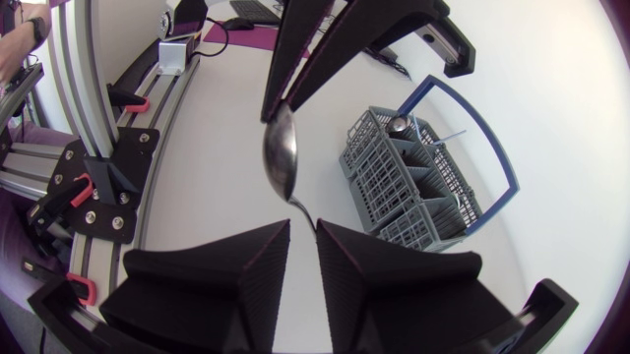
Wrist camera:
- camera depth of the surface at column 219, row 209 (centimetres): 26.6
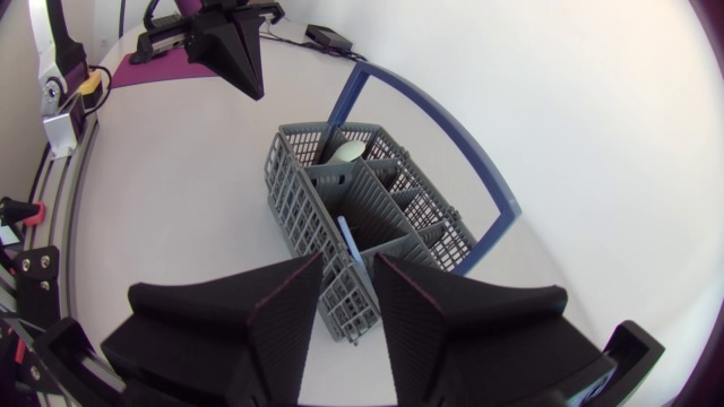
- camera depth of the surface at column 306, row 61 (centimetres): 76.2
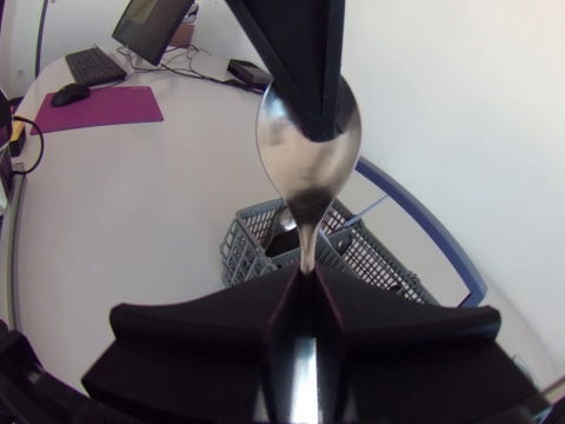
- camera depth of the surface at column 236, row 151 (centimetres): 58.5
